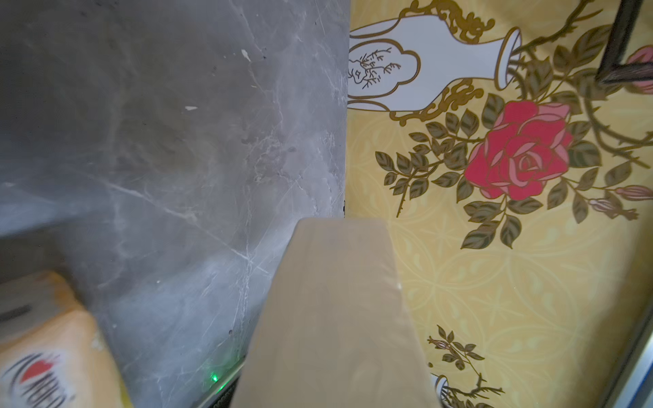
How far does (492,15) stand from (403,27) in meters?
0.115

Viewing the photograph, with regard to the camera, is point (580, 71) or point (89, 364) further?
point (580, 71)

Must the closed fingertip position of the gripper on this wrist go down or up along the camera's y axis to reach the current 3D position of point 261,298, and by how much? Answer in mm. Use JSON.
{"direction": "down", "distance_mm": 57}

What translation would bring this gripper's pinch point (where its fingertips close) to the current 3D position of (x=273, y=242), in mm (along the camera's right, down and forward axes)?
(-63, -2, 167)

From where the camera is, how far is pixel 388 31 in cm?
36.2

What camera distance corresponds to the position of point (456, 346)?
0.424 metres

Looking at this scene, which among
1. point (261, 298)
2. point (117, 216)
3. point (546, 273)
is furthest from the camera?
point (546, 273)

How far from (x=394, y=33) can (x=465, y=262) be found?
1.201 ft

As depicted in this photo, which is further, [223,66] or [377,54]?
[377,54]

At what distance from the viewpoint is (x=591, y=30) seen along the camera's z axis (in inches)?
9.92

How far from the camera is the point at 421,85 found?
14.03 inches

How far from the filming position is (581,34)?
0.843 feet

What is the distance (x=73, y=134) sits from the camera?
121 mm

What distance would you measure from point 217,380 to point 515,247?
41.7 cm

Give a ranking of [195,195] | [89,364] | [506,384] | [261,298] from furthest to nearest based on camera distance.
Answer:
[506,384] → [261,298] → [195,195] → [89,364]

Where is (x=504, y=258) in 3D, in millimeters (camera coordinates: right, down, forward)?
(270, 86, 348)

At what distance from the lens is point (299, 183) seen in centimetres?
28.5

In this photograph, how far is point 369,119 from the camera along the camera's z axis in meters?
0.411

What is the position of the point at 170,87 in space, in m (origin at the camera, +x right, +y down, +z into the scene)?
(-0.107, -0.070, 0.154)

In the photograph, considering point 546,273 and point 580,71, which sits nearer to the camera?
point 580,71

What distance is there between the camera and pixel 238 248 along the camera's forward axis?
22.2cm

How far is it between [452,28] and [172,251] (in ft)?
1.373

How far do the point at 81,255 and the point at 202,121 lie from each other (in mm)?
107

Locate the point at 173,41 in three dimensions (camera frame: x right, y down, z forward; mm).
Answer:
(-103, -97, 152)

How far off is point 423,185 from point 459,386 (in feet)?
1.241

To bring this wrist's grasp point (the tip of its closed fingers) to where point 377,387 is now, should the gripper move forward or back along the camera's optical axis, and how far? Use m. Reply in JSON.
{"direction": "back", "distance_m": 0.034}

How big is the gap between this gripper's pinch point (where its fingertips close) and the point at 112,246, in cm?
14.4
